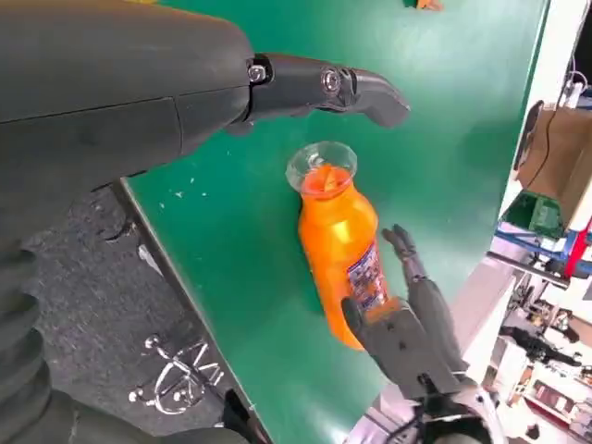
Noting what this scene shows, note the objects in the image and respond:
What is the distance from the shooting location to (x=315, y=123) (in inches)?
14.28

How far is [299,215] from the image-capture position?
400 mm

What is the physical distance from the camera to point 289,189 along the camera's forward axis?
1.228ft

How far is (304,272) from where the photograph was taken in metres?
0.452

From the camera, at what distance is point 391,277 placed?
0.629 meters
